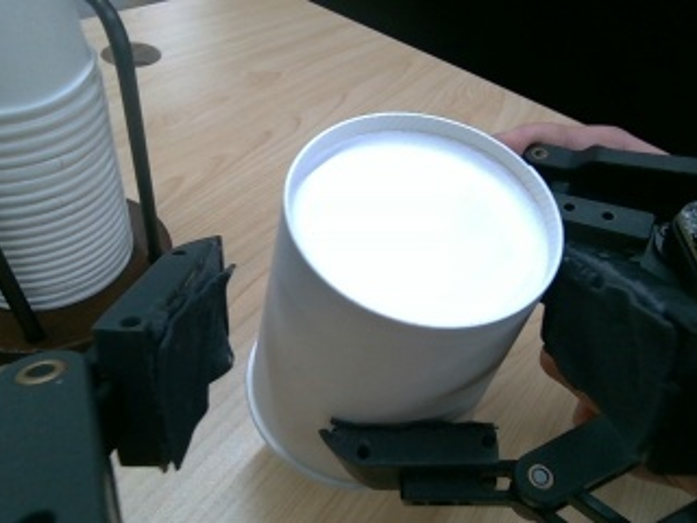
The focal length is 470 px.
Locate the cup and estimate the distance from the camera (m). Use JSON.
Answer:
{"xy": [412, 295], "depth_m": 0.090}

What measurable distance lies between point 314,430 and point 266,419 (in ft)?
0.083

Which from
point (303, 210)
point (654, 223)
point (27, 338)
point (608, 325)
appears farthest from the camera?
point (27, 338)

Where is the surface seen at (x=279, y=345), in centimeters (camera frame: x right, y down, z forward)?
(-1.6, 2.0, 11.2)

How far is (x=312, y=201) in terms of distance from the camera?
0.325 ft

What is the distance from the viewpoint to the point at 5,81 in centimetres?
14.4

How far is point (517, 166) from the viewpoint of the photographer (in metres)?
0.109

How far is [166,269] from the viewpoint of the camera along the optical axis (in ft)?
0.285

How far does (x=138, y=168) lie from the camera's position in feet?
0.662

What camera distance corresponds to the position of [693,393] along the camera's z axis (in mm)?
65

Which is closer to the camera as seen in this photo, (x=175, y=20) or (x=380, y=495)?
(x=380, y=495)

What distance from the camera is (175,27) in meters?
0.461

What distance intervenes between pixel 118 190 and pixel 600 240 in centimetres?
19.3

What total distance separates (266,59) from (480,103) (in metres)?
0.207

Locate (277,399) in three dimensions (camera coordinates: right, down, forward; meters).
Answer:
(-0.019, 0.038, 0.128)

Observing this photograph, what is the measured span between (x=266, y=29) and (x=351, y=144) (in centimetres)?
44.7

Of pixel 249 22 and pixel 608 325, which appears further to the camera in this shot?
pixel 249 22

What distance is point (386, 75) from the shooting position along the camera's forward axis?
46.3cm
